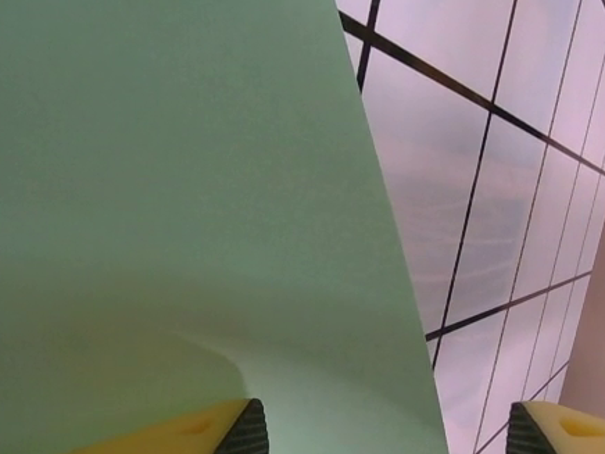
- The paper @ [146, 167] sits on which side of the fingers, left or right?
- Hmm, left.
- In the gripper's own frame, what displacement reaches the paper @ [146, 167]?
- Move 1.7 inches to the left, 1.5 inches up and 1.0 inches forward.
